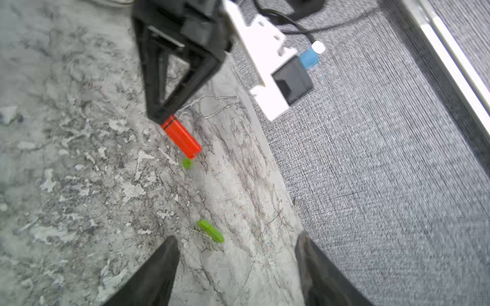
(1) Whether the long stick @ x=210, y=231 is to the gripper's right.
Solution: No
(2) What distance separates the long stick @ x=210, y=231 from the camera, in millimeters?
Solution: The distance from the camera to the long stick @ x=210, y=231 is 327 mm.
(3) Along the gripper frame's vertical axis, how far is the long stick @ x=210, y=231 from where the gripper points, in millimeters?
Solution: The up/down offset of the long stick @ x=210, y=231 from the tool axis, in the gripper frame, is 191 mm down.
